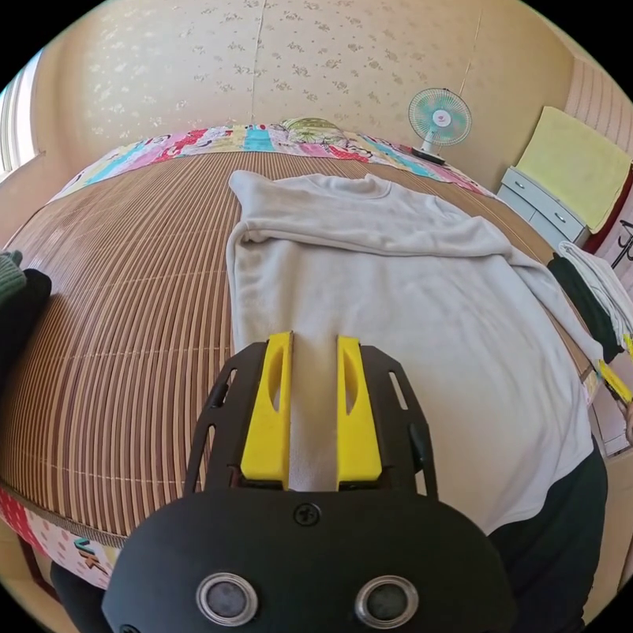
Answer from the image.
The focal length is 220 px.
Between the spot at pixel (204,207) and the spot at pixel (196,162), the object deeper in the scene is the spot at pixel (196,162).
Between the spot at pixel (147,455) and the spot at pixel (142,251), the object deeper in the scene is the spot at pixel (142,251).
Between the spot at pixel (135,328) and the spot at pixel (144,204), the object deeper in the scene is the spot at pixel (144,204).
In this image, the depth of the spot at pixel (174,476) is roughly 12.1 cm.
